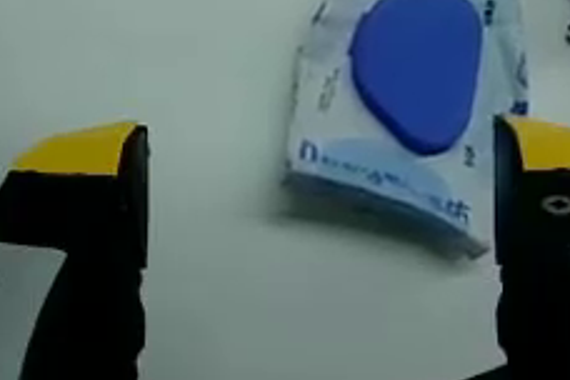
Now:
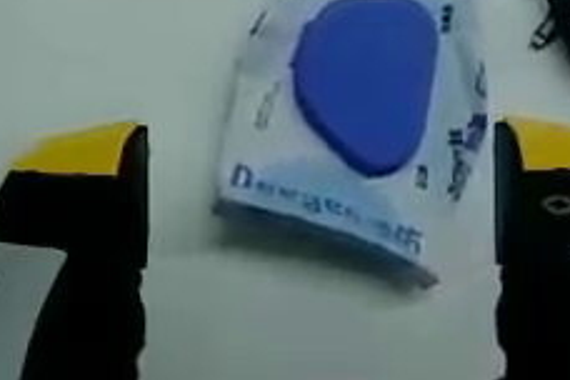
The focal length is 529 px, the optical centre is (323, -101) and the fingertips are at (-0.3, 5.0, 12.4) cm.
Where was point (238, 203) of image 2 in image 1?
[307, 175]
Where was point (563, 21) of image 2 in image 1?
out of view
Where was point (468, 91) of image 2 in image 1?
[510, 79]
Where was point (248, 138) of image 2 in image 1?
[312, 117]
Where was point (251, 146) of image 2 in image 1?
[314, 124]
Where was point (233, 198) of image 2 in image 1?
[302, 170]
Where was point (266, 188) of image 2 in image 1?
[330, 163]
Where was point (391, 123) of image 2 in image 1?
[441, 107]
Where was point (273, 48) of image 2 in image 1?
[333, 36]
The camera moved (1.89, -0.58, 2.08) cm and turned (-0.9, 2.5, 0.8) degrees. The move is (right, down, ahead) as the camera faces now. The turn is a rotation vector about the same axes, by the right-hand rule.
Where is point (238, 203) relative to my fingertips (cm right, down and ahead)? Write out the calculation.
In image 1: (307, 175)
Lens distortion: too large to triangulate
Depth ≈ 17.5 cm
Right of the camera ≈ -3.2 cm
Down from the camera ≈ 11.5 cm
Offset = (right, down, depth) - fingertips = (-3.2, 11.5, 17.5) - (-0.3, 5.0, 12.4) = (-2.9, 6.5, 5.1) cm
Between the fingers? no
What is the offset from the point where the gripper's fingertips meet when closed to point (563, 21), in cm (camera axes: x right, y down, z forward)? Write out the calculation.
In image 1: out of view, so can't triangulate
Depth ≈ 32.0 cm
Right of the camera ≈ 16.0 cm
Down from the camera ≈ 8.1 cm
Offset = (right, down, depth) - fingertips = (16.0, 8.1, 32.0) - (-0.3, 5.0, 12.4) = (16.3, 3.1, 19.6) cm
Between the fingers? no
